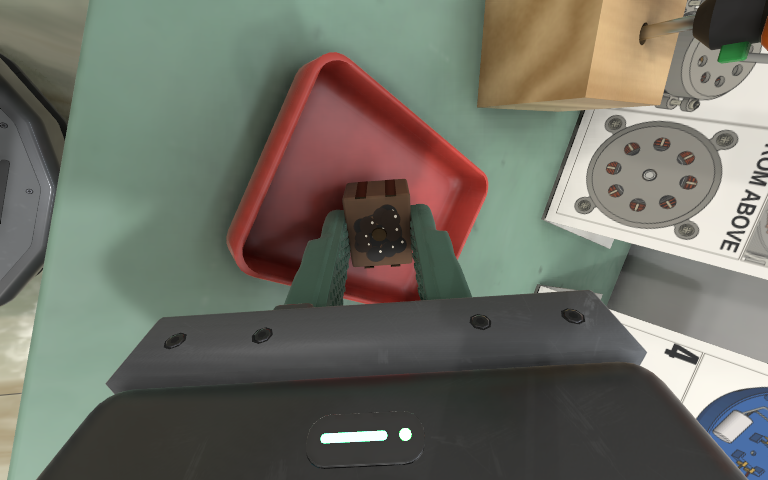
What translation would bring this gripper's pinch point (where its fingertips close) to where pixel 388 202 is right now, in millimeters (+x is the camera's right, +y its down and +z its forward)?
(4, -9, -20)

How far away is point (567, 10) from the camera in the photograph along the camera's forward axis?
0.16 meters

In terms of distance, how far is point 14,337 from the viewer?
712mm

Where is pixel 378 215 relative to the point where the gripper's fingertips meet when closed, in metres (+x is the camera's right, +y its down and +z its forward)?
(0.000, -0.003, -0.017)

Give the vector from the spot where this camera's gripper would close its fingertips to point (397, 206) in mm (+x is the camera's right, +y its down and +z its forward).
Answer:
(9, -7, -19)

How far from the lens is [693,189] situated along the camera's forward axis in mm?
250

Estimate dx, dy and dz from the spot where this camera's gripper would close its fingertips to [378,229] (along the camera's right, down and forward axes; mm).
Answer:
(0, 4, -14)

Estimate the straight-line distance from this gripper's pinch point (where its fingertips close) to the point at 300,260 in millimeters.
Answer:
47

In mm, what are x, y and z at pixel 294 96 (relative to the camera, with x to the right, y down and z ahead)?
(-37, -59, 127)

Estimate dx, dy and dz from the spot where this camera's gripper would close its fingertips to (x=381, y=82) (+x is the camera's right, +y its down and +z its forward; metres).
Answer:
(0.001, -0.077, 0.004)

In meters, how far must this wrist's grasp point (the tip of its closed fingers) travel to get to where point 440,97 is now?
0.09

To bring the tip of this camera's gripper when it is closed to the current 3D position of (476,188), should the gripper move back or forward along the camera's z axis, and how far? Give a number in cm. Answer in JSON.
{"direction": "forward", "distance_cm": 4.0}

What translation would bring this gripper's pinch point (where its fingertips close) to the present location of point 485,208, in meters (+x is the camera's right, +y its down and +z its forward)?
(0.084, -0.017, 0.083)

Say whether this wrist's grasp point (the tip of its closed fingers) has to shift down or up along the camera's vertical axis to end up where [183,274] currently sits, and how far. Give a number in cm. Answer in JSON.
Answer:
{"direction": "down", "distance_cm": 2.4}

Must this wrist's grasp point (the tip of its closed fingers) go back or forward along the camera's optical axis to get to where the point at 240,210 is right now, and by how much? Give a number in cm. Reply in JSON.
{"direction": "back", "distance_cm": 3.0}

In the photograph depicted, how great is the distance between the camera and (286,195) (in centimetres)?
15.3

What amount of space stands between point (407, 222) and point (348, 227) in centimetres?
2.9

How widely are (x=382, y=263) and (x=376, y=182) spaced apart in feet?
0.14

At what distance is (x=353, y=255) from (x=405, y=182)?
1.80 inches

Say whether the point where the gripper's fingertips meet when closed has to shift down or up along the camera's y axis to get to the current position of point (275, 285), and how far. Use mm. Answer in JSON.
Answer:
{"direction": "down", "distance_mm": 33}
